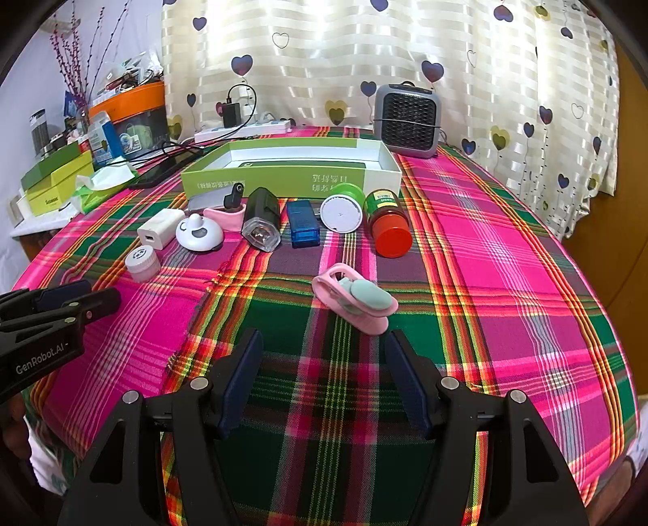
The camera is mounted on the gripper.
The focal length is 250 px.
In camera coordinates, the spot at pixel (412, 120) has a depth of 34.6 cm.
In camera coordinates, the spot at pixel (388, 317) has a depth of 13.8 cm.
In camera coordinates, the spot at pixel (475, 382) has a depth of 10.3 cm.
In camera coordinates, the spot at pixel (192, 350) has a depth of 11.8 cm.
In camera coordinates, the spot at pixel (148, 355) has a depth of 11.2 cm.
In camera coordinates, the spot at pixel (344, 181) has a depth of 23.1 cm.
